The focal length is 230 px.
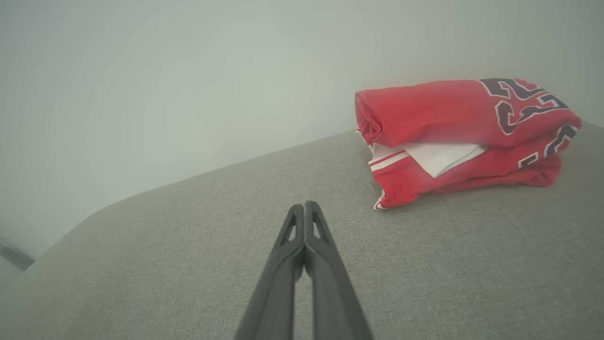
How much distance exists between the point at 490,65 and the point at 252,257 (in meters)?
0.689

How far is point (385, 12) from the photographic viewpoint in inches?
20.32

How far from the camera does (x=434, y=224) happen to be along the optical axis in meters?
0.236

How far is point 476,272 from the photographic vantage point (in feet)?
0.626

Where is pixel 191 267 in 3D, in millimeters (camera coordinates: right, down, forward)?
(-142, 103, 296)

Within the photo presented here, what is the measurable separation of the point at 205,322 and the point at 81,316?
213 mm

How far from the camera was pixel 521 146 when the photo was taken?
23.7 centimetres

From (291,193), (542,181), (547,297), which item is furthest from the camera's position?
(291,193)

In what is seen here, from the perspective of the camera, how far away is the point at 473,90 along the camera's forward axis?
0.872 ft

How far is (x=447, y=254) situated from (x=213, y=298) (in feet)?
0.776

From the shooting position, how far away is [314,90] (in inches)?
24.28

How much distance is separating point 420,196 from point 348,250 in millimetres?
109

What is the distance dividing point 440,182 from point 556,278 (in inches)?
4.65

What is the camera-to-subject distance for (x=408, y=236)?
0.767 feet

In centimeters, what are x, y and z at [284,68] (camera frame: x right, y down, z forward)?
(-4.4, -30.5, 59.3)

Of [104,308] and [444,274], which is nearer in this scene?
[444,274]

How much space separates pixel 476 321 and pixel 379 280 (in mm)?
74

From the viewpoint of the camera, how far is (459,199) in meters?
0.252

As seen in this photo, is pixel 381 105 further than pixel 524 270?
Yes

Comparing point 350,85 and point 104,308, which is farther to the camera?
point 350,85

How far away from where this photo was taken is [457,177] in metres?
0.243

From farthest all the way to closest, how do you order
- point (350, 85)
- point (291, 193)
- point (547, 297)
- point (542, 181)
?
point (350, 85) > point (291, 193) > point (542, 181) > point (547, 297)

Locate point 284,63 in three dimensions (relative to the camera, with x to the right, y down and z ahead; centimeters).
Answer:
(-4.5, -31.5, 58.7)
